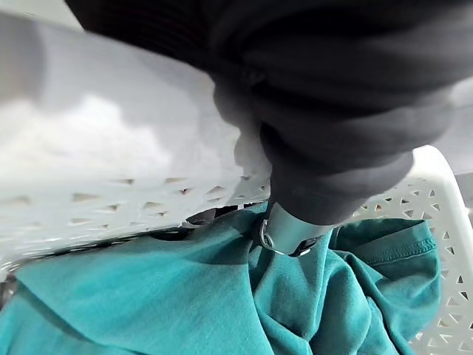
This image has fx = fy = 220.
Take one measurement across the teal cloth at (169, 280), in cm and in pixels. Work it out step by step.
Actual span ≈ 22.6 cm
Opposite edges: (18, 280), (438, 280)
Span in pixels = 438 − 18 = 420 px
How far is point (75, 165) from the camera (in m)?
0.04
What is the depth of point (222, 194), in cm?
7.9
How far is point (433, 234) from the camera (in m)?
0.15
